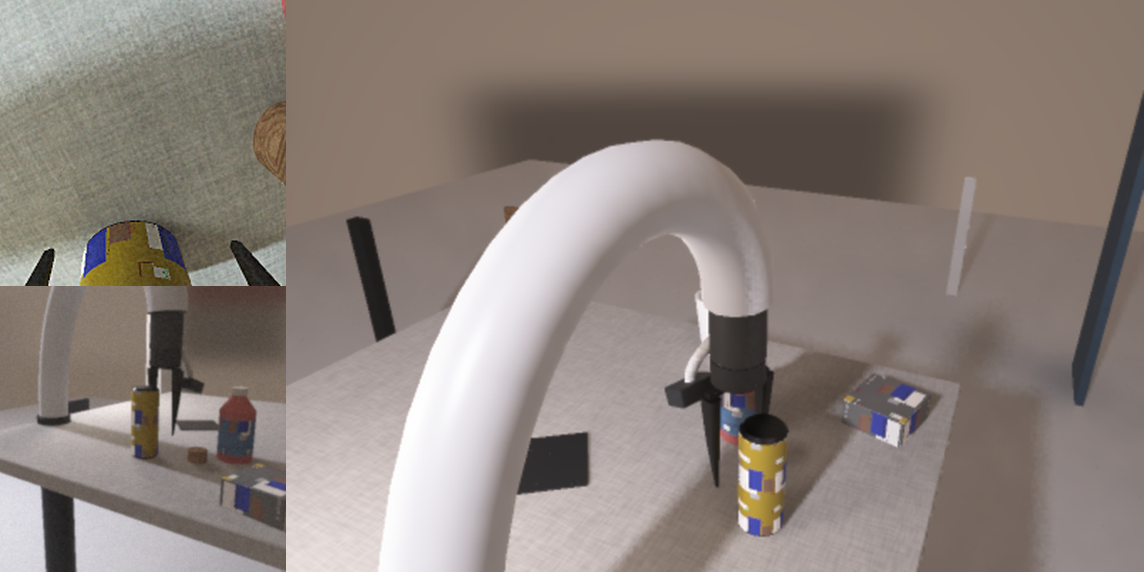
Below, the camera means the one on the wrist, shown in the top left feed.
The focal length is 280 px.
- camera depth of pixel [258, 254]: 156 mm
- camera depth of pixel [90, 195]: 130 mm
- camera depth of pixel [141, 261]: 105 mm
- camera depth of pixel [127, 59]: 111 mm
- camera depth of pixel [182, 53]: 113 mm
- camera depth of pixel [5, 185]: 124 mm
